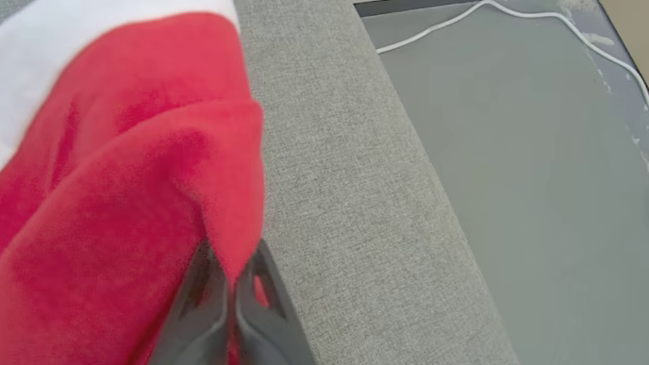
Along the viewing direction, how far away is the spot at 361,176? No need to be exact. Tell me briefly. 239 millimeters.
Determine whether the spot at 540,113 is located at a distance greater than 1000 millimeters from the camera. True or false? False.
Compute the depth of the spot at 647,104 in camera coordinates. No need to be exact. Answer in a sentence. Its depth is about 783 millimeters.
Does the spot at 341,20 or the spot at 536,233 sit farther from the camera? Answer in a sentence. The spot at 536,233 sits farther back.
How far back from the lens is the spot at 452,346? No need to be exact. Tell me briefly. Estimated at 224 millimeters.
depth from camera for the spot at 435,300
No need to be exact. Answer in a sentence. The depth is 230 millimeters.
